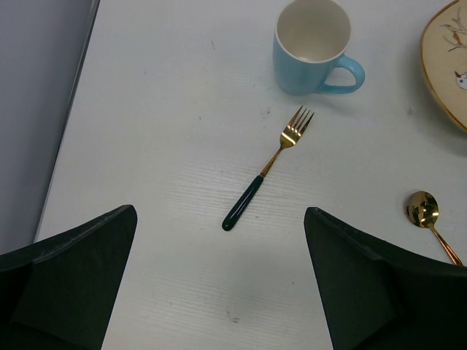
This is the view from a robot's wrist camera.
Approaching the blue mug to sweep it apart from the dark handle: come at it from the left or right, in camera terms? Format: JSON
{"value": "left"}
Which piece, left or right, would the dark handle land in if the picture were sliced top to bottom at a point between the dark handle and the blue mug? Format: JSON
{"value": "left"}
